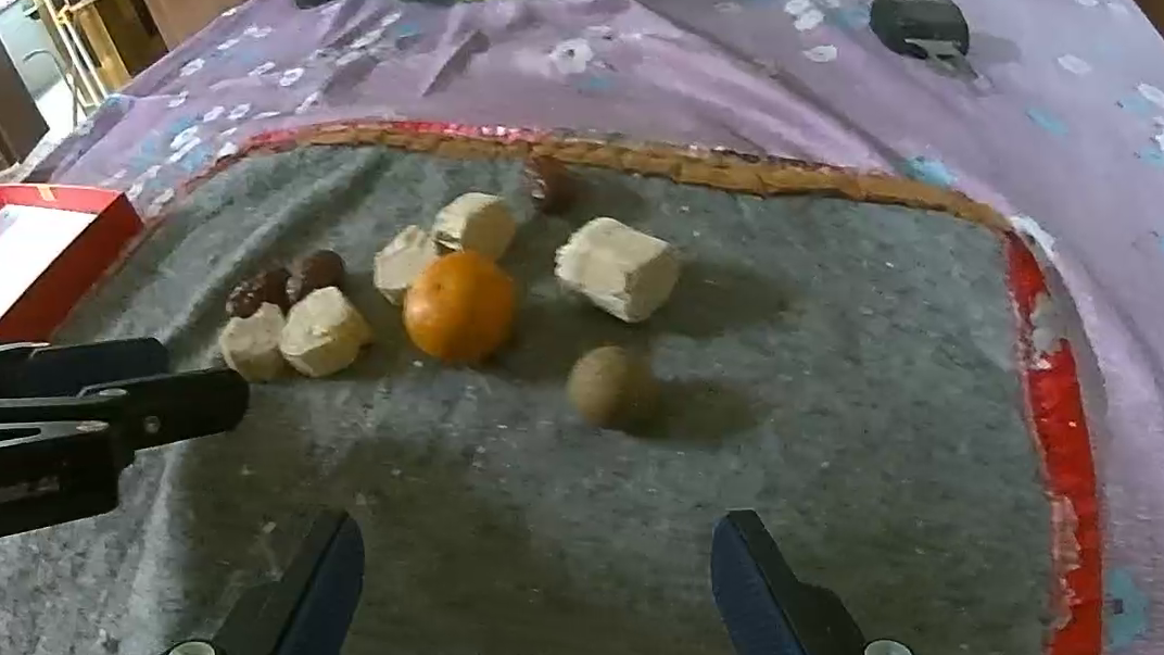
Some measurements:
the orange near (457, 314) distance from lens ... 19.1 cm.
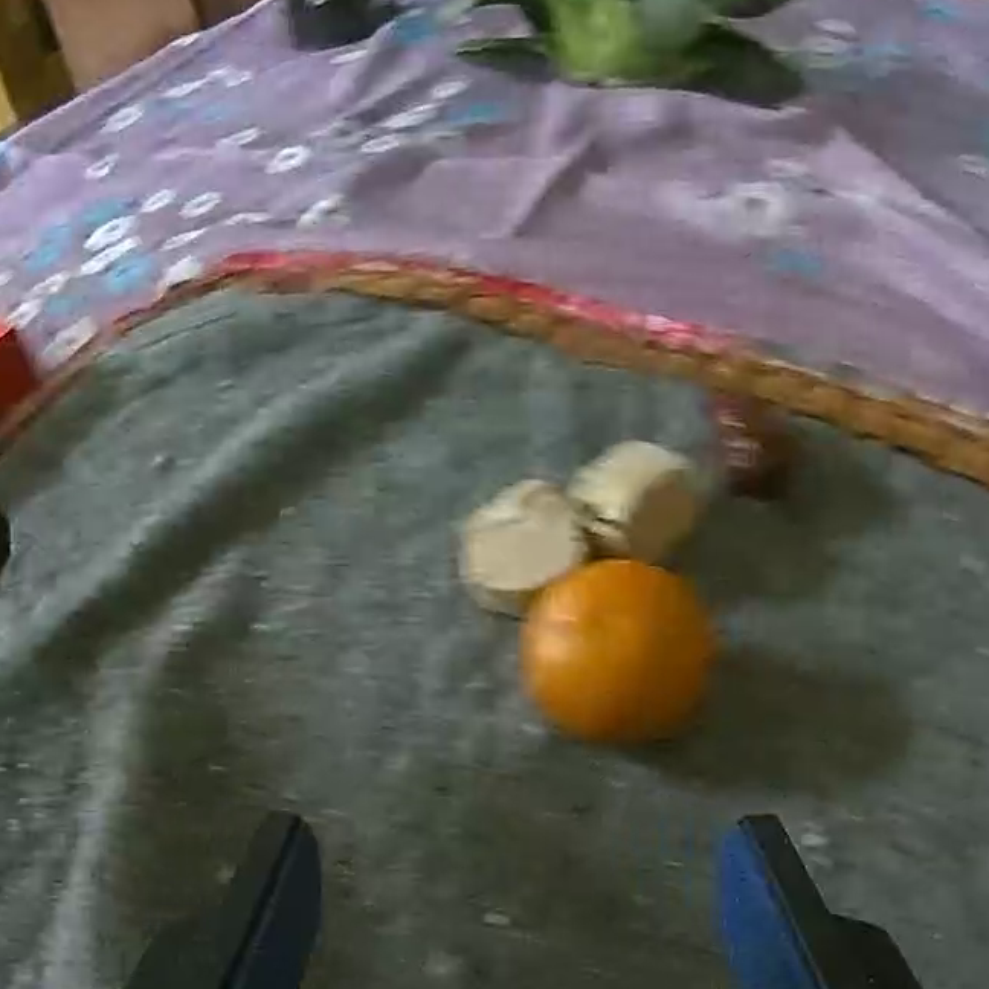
the orange near (618, 649) distance from lens ... 16.2 cm.
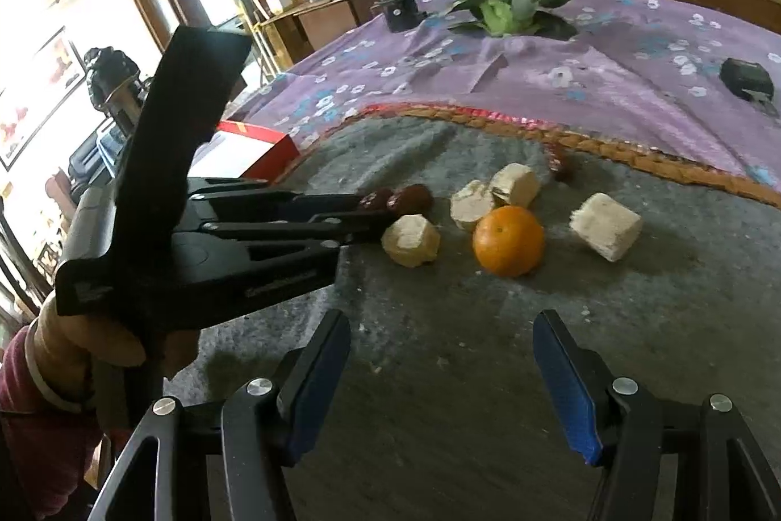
the orange near (510, 243) distance from lens ... 15.4 cm.
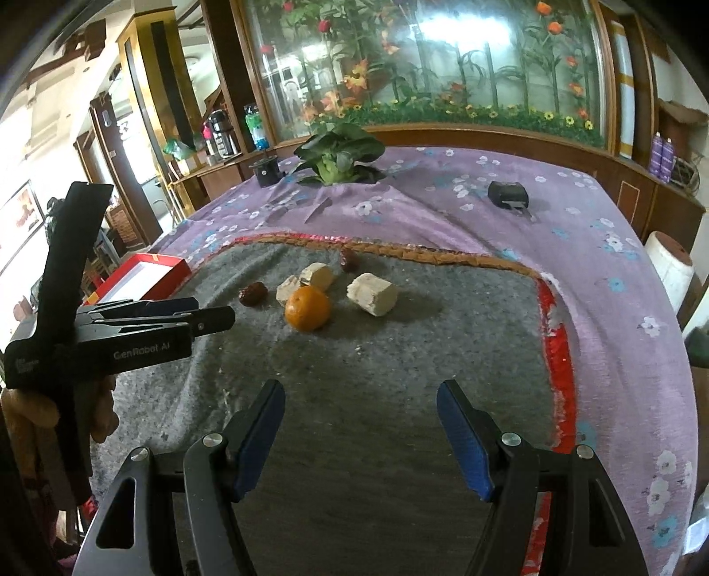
the orange near (309, 305) distance from lens ... 19.1 cm.
